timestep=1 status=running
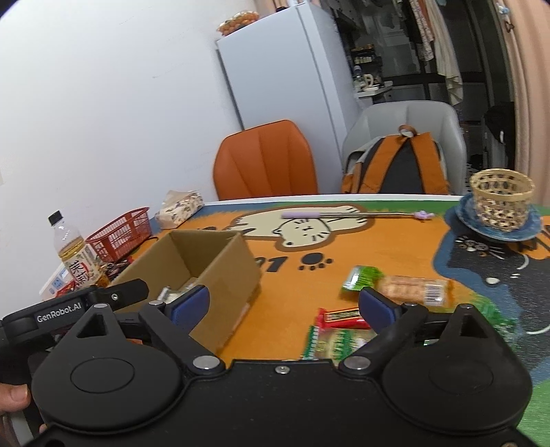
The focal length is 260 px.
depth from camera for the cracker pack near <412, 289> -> About 25.9 cm.
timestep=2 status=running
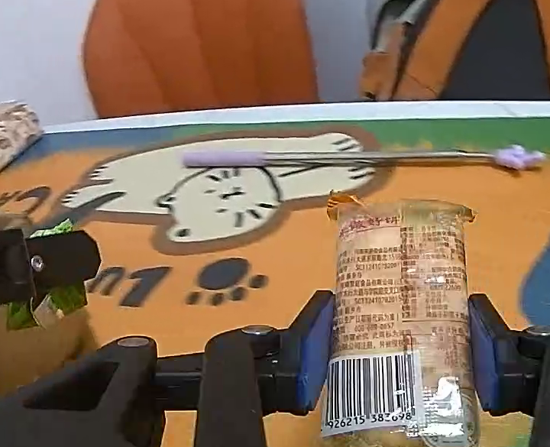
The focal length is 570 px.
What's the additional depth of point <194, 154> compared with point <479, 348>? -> About 40.3 cm.
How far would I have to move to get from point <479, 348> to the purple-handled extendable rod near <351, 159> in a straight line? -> About 33.2 cm.
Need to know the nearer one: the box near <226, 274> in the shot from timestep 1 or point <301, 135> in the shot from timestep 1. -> The box near <226, 274> in the shot from timestep 1.
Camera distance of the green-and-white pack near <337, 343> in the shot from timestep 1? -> About 23.4 cm.
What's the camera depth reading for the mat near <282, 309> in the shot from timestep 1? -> About 32.6 cm.
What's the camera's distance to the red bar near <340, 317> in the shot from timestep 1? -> About 26.6 cm.
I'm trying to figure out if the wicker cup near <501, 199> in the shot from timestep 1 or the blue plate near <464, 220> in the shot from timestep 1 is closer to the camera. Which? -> The wicker cup.
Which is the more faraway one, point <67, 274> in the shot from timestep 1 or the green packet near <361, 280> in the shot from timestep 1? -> Point <67, 274> in the shot from timestep 1.
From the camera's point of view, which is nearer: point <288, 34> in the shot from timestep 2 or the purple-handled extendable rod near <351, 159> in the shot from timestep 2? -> The purple-handled extendable rod near <351, 159> in the shot from timestep 2.
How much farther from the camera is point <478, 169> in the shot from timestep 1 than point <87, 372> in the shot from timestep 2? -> 189.7 cm.
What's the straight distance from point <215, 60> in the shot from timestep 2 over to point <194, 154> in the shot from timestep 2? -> About 66.9 cm.
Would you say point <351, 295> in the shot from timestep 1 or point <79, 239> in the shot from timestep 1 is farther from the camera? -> Point <79, 239> in the shot from timestep 1.
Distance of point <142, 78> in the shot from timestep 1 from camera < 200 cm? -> Yes.
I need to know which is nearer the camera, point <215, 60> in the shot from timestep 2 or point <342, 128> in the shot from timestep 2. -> Point <342, 128> in the shot from timestep 2.
